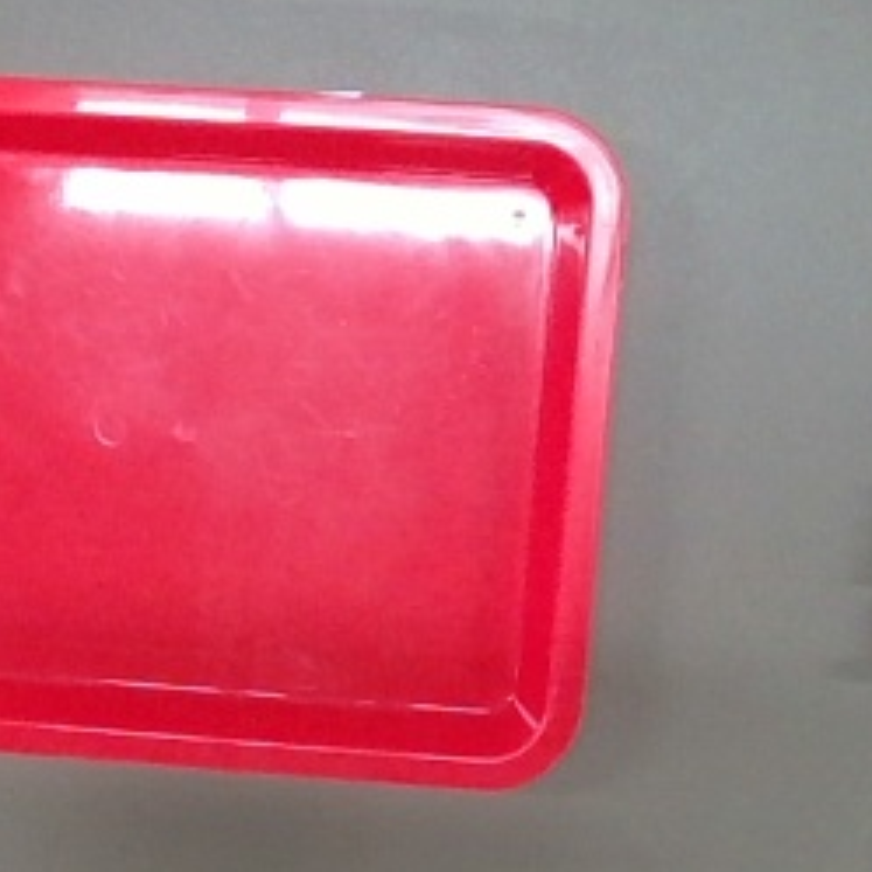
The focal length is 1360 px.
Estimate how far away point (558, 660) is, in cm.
53.3
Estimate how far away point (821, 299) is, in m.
0.534
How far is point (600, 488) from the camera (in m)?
0.524
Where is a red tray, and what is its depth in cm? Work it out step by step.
Pixel: (190, 425)
Endpoints: (159, 762), (203, 91)
Span in the image = √((203 − 159)² + (762 − 91)²) = 672 px
Actual span ≈ 26.3 cm
Depth = focal length × actual span ÷ span in the image = 1360 × 26.3 ÷ 672 = 53.2 cm
